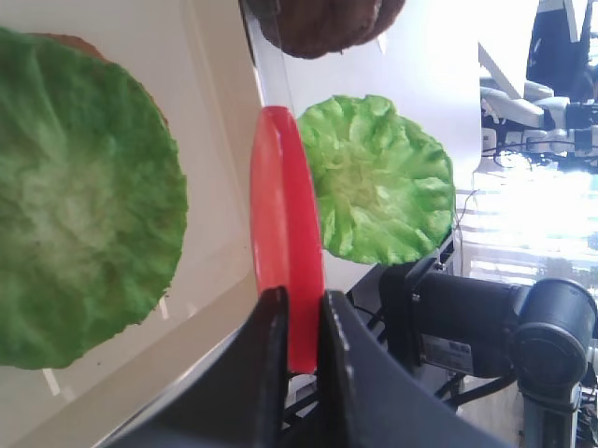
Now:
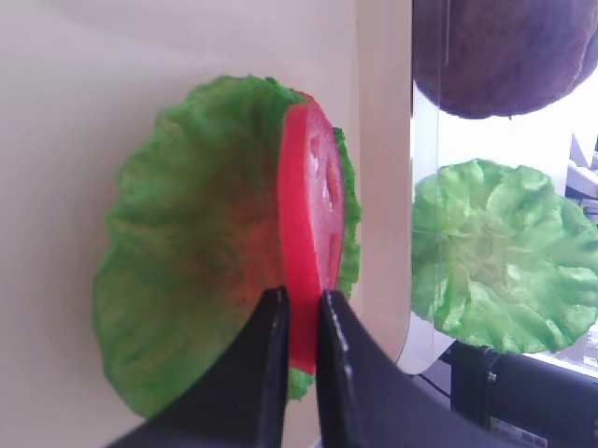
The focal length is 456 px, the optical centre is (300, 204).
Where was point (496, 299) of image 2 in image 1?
[374, 219]
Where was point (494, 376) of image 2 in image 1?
[418, 297]
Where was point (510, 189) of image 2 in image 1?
[364, 118]
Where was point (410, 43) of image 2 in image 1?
out of view
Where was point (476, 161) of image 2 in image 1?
[334, 98]
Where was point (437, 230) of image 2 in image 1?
[316, 166]
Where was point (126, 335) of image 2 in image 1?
out of view
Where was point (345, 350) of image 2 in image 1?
on the gripper
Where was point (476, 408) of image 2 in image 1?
[408, 328]
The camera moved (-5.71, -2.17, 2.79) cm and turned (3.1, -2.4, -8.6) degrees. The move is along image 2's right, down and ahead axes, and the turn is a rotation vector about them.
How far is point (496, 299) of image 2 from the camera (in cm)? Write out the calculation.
Same point in image 1: (374, 219)
Lens distortion: small
Corrected for the turn = (374, 219) rotated by (-3.1, 2.4, 8.6) degrees = (389, 256)
Parallax in x = 389 - 496 = -107 px
Pixels from centre = 389 - 300 = 89 px
Depth = (focal length · move right - pixels from centre · move ahead) / parallax = (456 · (-5.71) - 89 · 2.79) / (-107) = (-2603.76 - 248.31) / (-107) = -2852.07 / (-107) = 26.7 cm
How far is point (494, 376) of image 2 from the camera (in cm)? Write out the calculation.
Same point in image 1: (418, 297)
Lens distortion: small
Corrected for the turn = (418, 297) rotated by (-3.1, 2.4, 8.6) degrees = (423, 343)
Parallax in x = 423 - 494 = -71 px
Pixels from centre = 423 - 300 = 123 px
Depth = (focal length · move right - pixels from centre · move ahead) / parallax = (456 · (-5.71) - 123 · 2.79) / (-71) = (-2603.76 - 343.17) / (-71) = -2946.93 / (-71) = 41.5 cm
